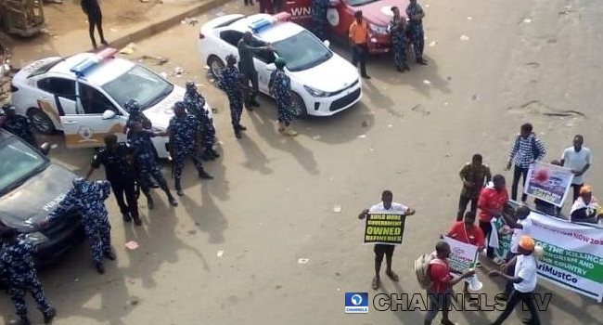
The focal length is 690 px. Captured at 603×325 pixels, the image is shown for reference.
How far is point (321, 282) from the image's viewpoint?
30.5 feet

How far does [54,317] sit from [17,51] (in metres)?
8.64

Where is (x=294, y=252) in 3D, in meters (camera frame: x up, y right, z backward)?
(-1.27, -0.10, -9.86)

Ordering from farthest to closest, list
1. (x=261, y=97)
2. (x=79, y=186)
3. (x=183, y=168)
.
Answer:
1. (x=261, y=97)
2. (x=183, y=168)
3. (x=79, y=186)

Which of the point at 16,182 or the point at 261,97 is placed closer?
the point at 16,182

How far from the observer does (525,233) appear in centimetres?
856

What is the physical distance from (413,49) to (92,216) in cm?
871

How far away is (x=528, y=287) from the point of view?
7742mm

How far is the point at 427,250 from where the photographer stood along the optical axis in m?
9.78

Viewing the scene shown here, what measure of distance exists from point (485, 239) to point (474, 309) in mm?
1017

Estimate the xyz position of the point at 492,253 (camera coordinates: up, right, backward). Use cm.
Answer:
(-121, 253, -920)

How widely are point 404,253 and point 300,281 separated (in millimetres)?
1553

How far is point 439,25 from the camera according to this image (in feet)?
54.3

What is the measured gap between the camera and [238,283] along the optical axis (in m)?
9.34

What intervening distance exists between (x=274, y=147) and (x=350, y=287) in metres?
3.92

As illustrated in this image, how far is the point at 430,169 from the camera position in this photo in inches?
456

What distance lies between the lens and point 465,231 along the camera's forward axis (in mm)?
8148

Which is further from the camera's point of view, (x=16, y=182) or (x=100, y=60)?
(x=100, y=60)

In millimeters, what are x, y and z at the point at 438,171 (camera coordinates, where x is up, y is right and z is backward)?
(-147, 2275, -11531)

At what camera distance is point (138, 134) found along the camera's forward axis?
10.2m

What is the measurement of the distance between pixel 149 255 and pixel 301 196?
8.45ft

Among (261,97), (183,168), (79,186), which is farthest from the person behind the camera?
(261,97)

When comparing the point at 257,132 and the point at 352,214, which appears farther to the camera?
the point at 257,132
